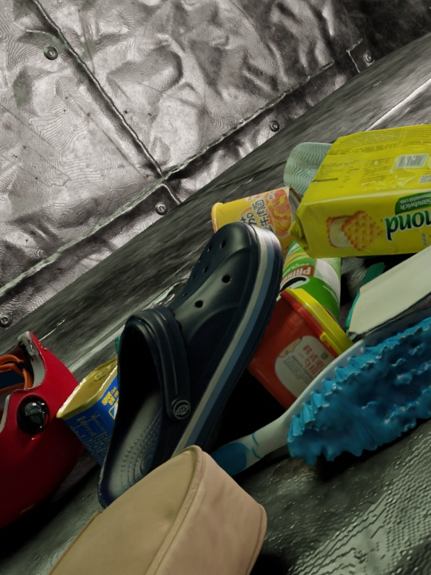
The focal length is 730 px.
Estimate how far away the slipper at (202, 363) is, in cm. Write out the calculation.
Edges: (243, 222), (106, 506)
Real size across the view ≈ 25.0 cm
Size in the image = √((243 − 106)² + (506 − 222)²) = 315 px
Distance from the camera = focal length × real size ÷ size in the image = 730 × 25.0 ÷ 315 = 57.9 cm
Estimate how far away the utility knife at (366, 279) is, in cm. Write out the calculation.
Edges: (383, 262), (347, 335)
Real size across the view ≈ 8.3 cm
Size in the image = √((383 − 347)² + (335 − 262)²) = 81 px
Distance from the camera = focal length × real size ÷ size in the image = 730 × 8.3 ÷ 81 = 74.8 cm
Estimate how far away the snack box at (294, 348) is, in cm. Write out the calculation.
Edges: (255, 378), (325, 309)
Real size across the view ≈ 8.3 cm
Size in the image = √((325 − 255)² + (378 − 309)²) = 98 px
Distance from the camera = focal length × real size ÷ size in the image = 730 × 8.3 ÷ 98 = 61.8 cm
